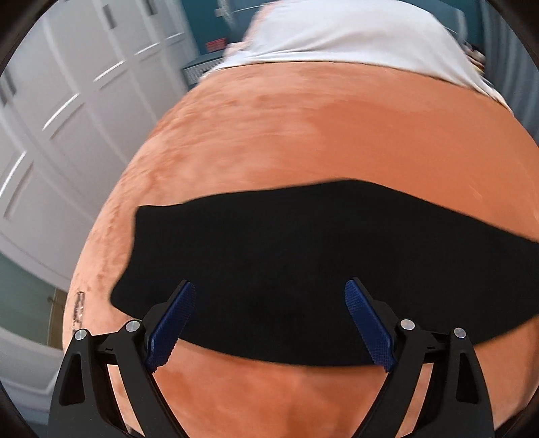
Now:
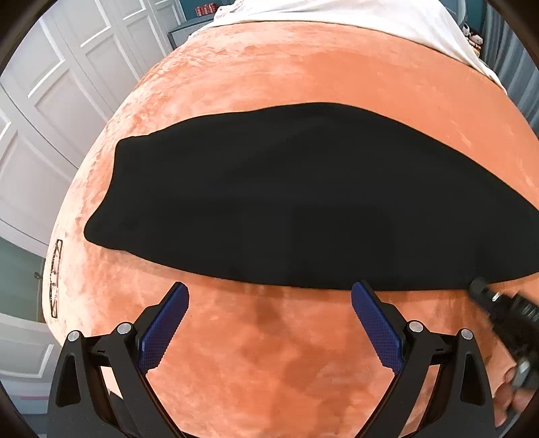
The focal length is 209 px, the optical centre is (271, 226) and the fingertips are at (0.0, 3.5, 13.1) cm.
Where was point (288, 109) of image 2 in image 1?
[302, 190]
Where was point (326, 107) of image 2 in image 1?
[340, 185]
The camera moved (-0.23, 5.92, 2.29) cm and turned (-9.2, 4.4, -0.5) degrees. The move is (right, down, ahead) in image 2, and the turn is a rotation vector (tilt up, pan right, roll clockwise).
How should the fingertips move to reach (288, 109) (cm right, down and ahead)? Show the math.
Match in image 1: (302, 190)
Lens distortion: too large to triangulate
Depth ≈ 22.2 cm
Right of the camera ≈ 2.0 cm
Down from the camera ≈ -14.0 cm
Offset = (right, down, depth) - fingertips = (2.0, -14.0, 22.2) - (0.0, 3.5, 13.1) = (2.0, -17.5, 9.1) cm
Would closing now pinch that exact spot? no
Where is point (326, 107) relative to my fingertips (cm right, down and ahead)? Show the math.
Match in image 1: (340, 185)
Lens distortion: too large to triangulate
Depth ≈ 21.6 cm
Right of the camera ≈ 6.6 cm
Down from the camera ≈ -14.3 cm
Offset = (right, down, depth) - fingertips = (6.6, -14.3, 21.6) - (0.0, 3.5, 13.1) = (6.6, -17.8, 8.5) cm
Would closing now pinch that exact spot? no
